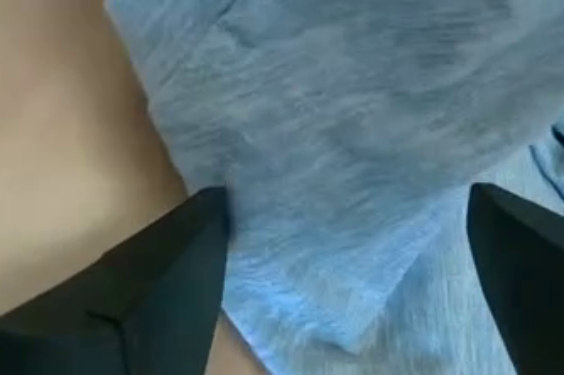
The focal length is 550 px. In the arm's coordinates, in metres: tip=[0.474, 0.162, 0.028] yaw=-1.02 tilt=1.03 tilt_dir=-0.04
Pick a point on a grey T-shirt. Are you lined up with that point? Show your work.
Grey T-shirt: at (394, 41)
Going straight down, the gripper lands at: (321, 225)
Error right in the image ≈ -0.012 m, ignoring height (the point only appears right of the landing spot because of the viewpoint)
Error up in the image ≈ 0.024 m
Image right, in the arm's axes = (cos(yaw), sin(yaw)) = (cos(-1.02), sin(-1.02)) = (0.523, -0.852)
Image up, in the arm's axes = (-sin(yaw), cos(yaw)) = (0.852, 0.523)
Move = error right × image right + error up × image up = -0.012 × (0.523, -0.852) + 0.024 × (0.852, 0.523) = (0.014, 0.023) m
New position = tip + move = (0.474, 0.162) + (0.014, 0.023) = (0.488, 0.185) m
Distance to move = √(0.014² + 0.023²) = 0.027 m
Lined up (within 0.02 m)? 0.027 ≥ 0.02, so no
